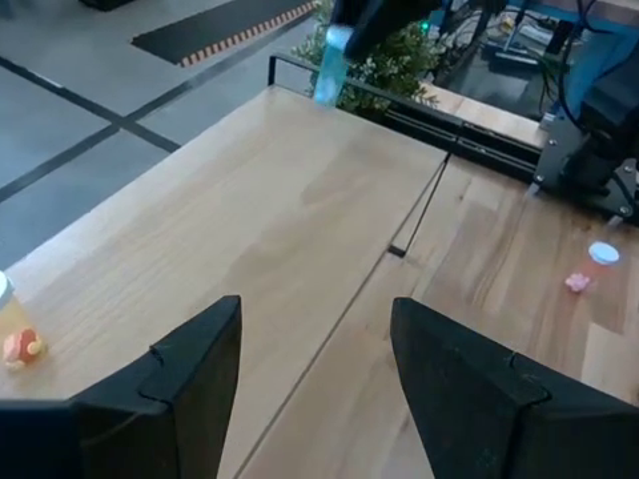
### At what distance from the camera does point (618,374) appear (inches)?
approx. 17.6 inches

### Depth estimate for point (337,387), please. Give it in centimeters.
approx. 39.7 centimeters

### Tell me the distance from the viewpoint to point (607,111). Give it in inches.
approx. 21.3 inches

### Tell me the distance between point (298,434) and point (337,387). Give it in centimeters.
approx. 5.6 centimeters

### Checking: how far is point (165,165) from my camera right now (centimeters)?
approx. 34.9 centimeters

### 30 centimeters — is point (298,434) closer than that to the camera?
no

